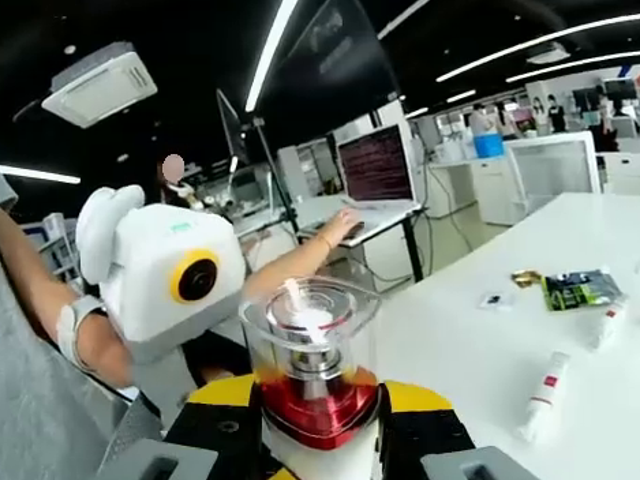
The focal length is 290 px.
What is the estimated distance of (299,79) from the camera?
95.2 cm

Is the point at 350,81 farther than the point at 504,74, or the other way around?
the point at 504,74

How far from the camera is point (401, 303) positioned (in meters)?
0.573

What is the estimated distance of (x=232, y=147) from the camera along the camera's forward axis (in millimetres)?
1266

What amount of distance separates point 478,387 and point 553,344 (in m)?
0.134

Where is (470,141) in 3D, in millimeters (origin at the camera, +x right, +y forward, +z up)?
(1673, 2780, 1116)

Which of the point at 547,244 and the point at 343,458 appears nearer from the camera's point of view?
the point at 343,458

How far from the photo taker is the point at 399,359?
0.405 m

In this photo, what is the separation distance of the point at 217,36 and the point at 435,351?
3176mm

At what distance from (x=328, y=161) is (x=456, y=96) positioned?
3.012m

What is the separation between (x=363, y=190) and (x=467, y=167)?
10.706 ft

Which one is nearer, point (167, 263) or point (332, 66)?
point (167, 263)

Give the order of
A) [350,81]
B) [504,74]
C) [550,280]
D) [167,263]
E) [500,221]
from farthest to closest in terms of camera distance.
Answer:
[504,74], [500,221], [350,81], [550,280], [167,263]

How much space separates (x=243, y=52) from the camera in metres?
2.735

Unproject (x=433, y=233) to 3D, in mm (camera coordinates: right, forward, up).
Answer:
(1343, 3243, 78)

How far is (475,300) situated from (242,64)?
141.94 inches

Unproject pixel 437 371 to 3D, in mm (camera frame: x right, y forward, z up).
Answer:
(164, 348, -182)

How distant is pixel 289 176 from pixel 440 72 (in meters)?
3.586

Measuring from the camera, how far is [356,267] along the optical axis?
7.364 feet

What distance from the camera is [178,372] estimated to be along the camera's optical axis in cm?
12.1

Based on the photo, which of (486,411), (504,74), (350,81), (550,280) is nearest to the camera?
(486,411)

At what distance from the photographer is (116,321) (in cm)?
10.7

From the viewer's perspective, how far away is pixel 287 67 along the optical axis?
0.995 metres
